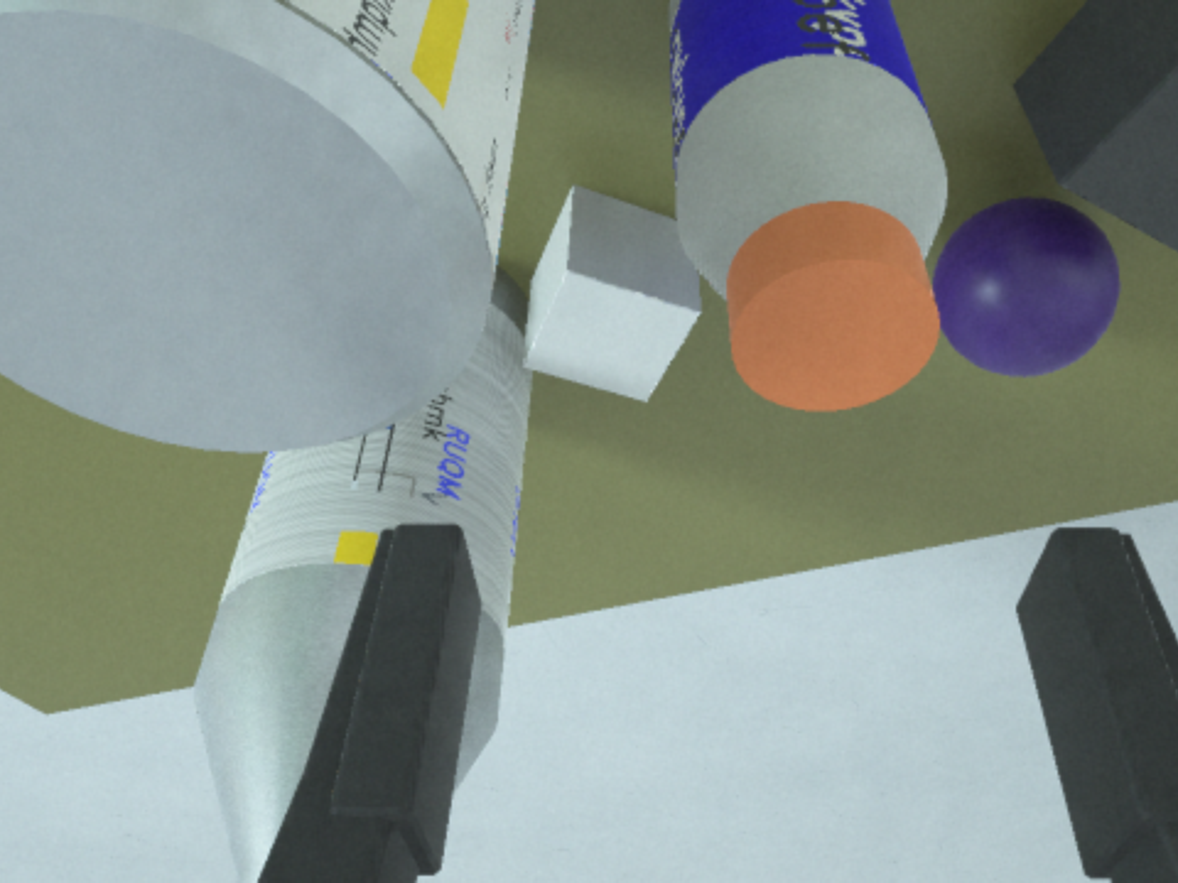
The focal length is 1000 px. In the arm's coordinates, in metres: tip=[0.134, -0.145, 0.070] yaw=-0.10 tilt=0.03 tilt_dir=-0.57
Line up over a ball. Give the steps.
Ball: at (1027, 285)
Where the gripper would land: (729, 298)
Error right in the image ~ 0.070 m
Error up in the image ~ -0.040 m
Image right, in the arm's axes = (cos(yaw), sin(yaw)) = (cos(-0.10), sin(-0.10)) = (0.995, -0.100)
Image up, in the arm's axes = (-sin(yaw), cos(yaw)) = (0.100, 0.995)
Move = error right * image right + error up * image up = 0.070 * (0.995, -0.100) + (-0.040) * (0.100, 0.995) = (0.066, -0.047) m
New position = tip + move = (0.134, -0.145) + (0.066, -0.047) = (0.200, -0.192) m
Length of the move = sqrt(0.066**2 + (-0.047)**2) = 0.081 m
Lined up before the move (within 0.02 m)? 0.081 >= 0.02, so no
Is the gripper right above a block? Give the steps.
Block: at (609, 295)
Where the gripper would land: (729, 298)
Error right in the image ~ -0.022 m
Error up in the image ~ -0.044 m
Image right, in the arm's axes = (cos(yaw), sin(yaw)) = (cos(-0.10), sin(-0.10)) = (0.995, -0.100)
Image up, in the arm's axes = (-sin(yaw), cos(yaw)) = (0.100, 0.995)
Move = error right * image right + error up * image up = -0.022 * (0.995, -0.100) + (-0.044) * (0.100, 0.995) = (-0.026, -0.042) m
New position = tip + move = (0.134, -0.145) + (-0.026, -0.042) = (0.108, -0.187) m
Length of the move = sqrt((-0.026)**2 + (-0.042)**2) = 0.049 m
Lined up (within 0.02 m)? 0.049 >= 0.02, so no
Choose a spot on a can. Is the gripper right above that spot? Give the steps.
Can: at (207, 202)
Where the gripper would land: (729, 298)
Error right in the image ~ -0.056 m
Error up in the image ~ 0.046 m
Image right, in the arm's axes = (cos(yaw), sin(yaw)) = (cos(-0.10), sin(-0.10)) = (0.995, -0.100)
Image up, in the arm's axes = (-sin(yaw), cos(yaw)) = (0.100, 0.995)
Move = error right * image right + error up * image up = -0.056 * (0.995, -0.100) + 0.046 * (0.100, 0.995) = (-0.051, 0.051) m
New position = tip + move = (0.134, -0.145) + (-0.051, 0.051) = (0.083, -0.094) m
Length of the move = sqrt((-0.051)**2 + 0.051**2) = 0.072 m
Lined up (within 0.02 m)? 0.072 >= 0.02, so no
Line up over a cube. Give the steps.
Cube: at (1176, 111)
Where the gripper would land: (729, 298)
Error right in the image ~ 0.087 m
Error up in the image ~ 0.004 m
Image right, in the arm's axes = (cos(yaw), sin(yaw)) = (cos(-0.10), sin(-0.10)) = (0.995, -0.100)
Image up, in the arm's axes = (-sin(yaw), cos(yaw)) = (0.100, 0.995)
Move = error right * image right + error up * image up = 0.087 * (0.995, -0.100) + 0.004 * (0.100, 0.995) = (0.087, -0.005) m
New position = tip + move = (0.134, -0.145) + (0.087, -0.005) = (0.221, -0.150) m
Length of the move = sqrt(0.087**2 + (-0.005)**2) = 0.087 m
Lined up before the move (within 0.02 m)? 0.087 >= 0.02, so no
